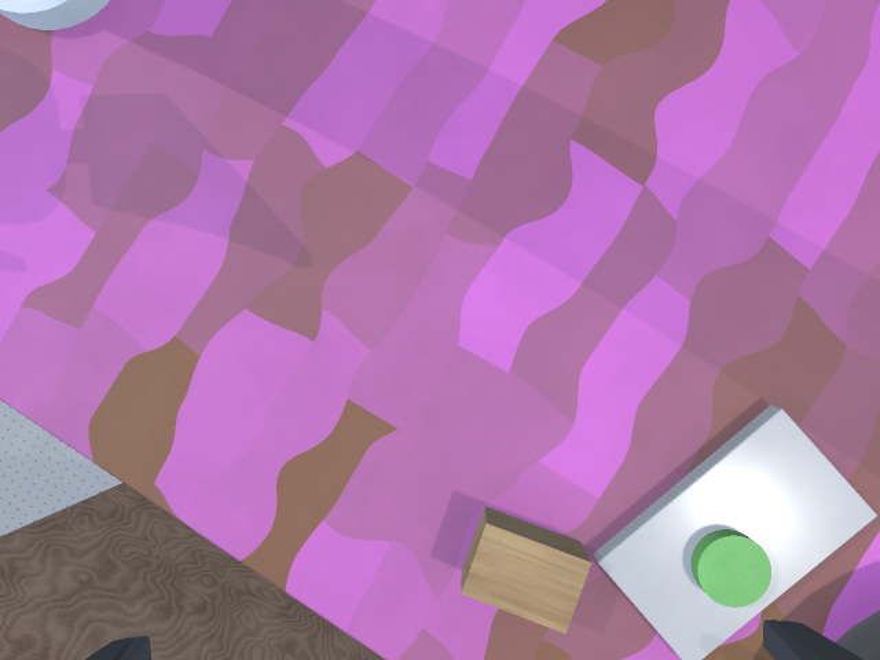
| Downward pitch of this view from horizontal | 87 deg |
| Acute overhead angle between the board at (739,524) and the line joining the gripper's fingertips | 39 deg |
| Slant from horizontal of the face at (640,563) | 0 deg |
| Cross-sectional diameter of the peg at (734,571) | 3.5 cm |
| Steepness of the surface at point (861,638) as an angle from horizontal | 21 deg |
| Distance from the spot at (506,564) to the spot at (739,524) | 11.8 cm |
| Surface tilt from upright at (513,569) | 90 deg |
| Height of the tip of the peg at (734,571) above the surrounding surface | 0.9 cm |
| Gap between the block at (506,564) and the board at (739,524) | 0.8 cm |
